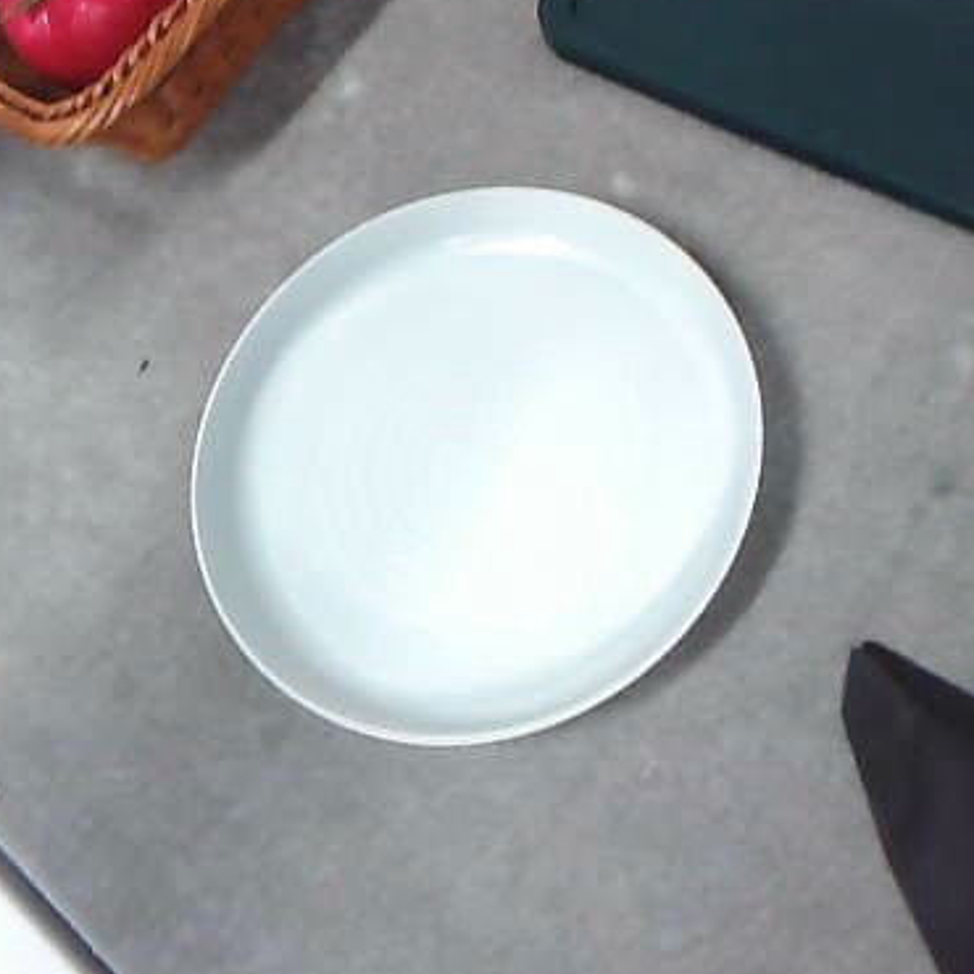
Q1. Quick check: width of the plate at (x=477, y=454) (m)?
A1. 0.183 meters

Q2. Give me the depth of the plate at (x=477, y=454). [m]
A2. 0.384 meters

